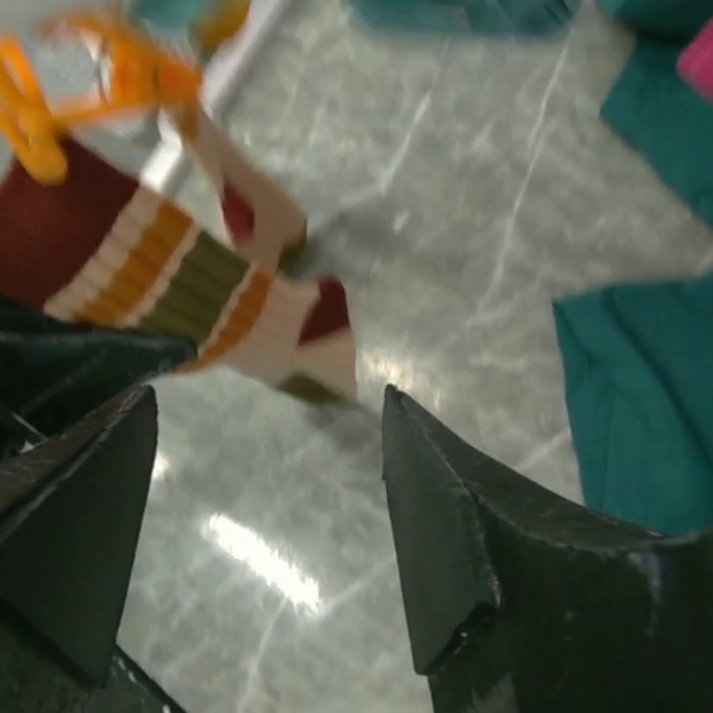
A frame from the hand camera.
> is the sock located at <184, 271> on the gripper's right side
no
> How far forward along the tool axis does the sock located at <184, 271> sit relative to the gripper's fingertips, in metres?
0.109 metres
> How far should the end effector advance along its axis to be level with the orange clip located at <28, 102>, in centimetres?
11.1 centimetres
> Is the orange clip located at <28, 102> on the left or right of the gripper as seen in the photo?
left
